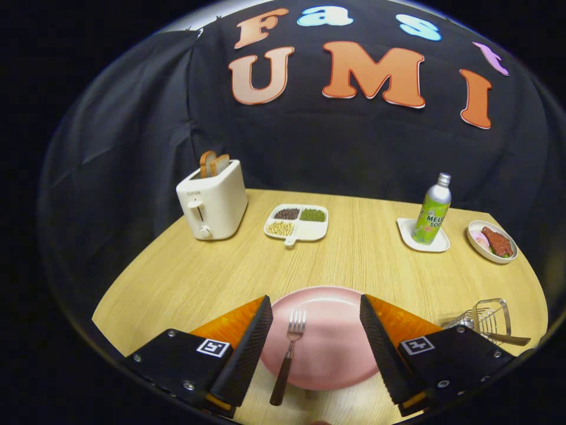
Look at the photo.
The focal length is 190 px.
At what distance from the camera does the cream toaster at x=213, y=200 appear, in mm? Around 421 mm
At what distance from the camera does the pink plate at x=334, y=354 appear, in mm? Around 194 mm
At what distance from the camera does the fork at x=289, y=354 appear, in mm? Around 201 mm
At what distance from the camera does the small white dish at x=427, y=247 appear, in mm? Around 366 mm
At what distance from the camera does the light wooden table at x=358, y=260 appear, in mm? Around 380 mm
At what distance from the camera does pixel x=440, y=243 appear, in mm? Around 366 mm
